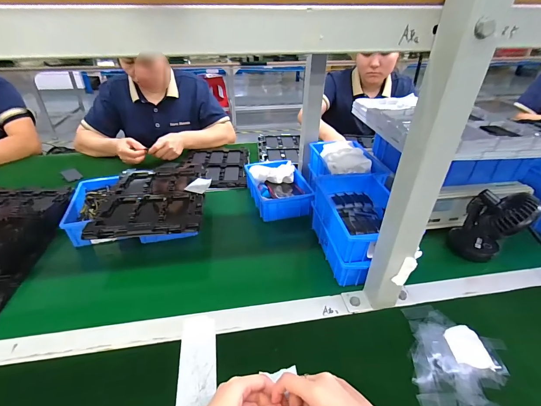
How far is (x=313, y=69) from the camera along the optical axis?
0.71 meters

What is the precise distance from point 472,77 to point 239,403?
1.392 feet

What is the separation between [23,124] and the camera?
101.6 cm

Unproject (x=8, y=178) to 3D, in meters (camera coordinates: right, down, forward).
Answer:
(-0.838, -0.078, 0.904)

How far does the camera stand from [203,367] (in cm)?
40.7

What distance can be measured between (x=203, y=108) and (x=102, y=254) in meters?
0.67

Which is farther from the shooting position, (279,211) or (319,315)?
(279,211)

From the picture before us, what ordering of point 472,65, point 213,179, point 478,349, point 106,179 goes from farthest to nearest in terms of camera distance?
1. point 213,179
2. point 106,179
3. point 478,349
4. point 472,65

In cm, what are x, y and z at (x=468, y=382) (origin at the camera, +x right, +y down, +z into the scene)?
(27.1, 24.7, 40.3)

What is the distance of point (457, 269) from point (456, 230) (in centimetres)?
10.0

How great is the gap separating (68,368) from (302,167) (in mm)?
681

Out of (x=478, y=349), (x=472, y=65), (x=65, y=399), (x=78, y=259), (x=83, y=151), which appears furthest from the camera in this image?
(x=83, y=151)

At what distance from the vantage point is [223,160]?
99.5 centimetres

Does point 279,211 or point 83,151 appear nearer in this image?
point 279,211

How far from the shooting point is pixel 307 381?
1.056 feet

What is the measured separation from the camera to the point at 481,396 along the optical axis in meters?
0.39

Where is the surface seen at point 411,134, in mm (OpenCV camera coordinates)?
(169, -82, 352)

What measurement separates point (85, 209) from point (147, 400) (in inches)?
19.25

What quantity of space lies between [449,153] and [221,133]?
2.842ft

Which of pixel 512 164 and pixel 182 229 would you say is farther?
pixel 512 164

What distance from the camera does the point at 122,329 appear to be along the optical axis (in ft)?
1.53

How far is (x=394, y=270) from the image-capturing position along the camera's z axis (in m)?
0.44

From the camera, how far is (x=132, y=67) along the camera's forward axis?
3.029 ft
